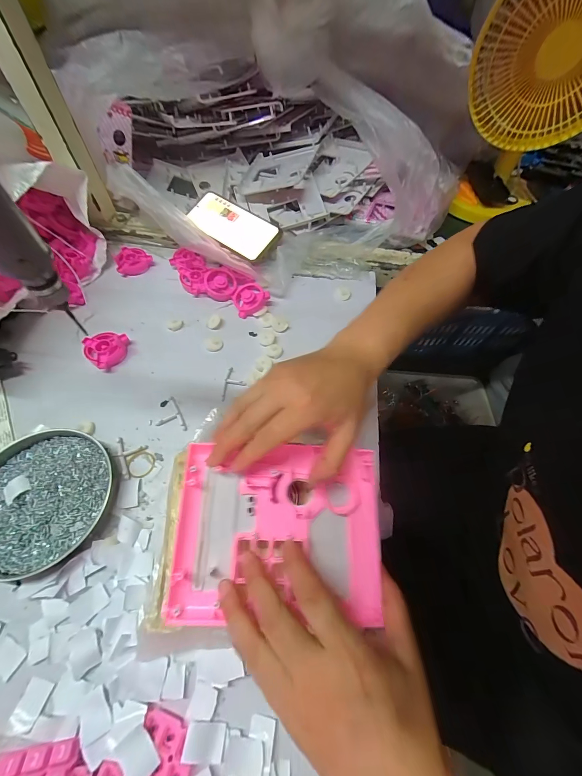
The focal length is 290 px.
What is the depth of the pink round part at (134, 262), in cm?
47.2
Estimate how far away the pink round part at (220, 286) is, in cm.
45.0
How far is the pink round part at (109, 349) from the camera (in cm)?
39.2
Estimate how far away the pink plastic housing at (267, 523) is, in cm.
24.4
